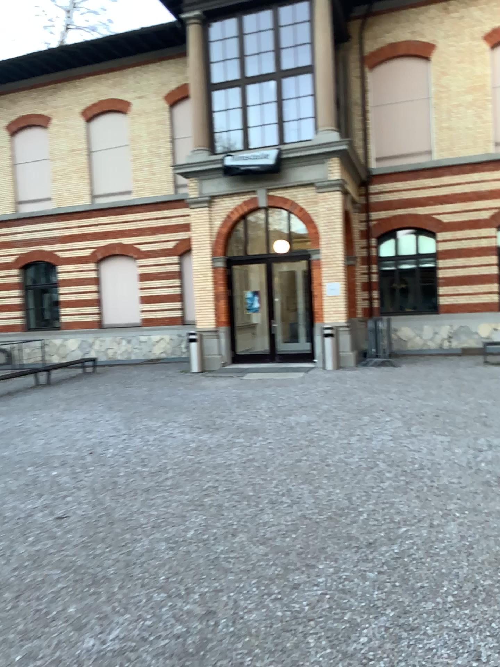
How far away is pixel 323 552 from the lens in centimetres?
358

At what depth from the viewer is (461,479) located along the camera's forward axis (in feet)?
15.6

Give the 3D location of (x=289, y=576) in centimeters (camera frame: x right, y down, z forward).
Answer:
(24, 150, 330)

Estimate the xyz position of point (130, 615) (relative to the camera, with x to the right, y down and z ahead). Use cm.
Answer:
(-65, 157, 299)

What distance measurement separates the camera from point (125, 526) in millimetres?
4180

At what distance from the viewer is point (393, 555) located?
347cm

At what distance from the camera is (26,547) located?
12.9 ft

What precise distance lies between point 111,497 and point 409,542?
8.25 ft

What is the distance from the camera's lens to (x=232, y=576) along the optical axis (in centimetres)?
335

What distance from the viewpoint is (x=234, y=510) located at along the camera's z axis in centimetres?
438

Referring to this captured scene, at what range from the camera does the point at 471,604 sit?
289 cm

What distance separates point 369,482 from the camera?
4.82m

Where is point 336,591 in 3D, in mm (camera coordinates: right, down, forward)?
(489, 1488, 3088)

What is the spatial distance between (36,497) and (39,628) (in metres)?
2.10
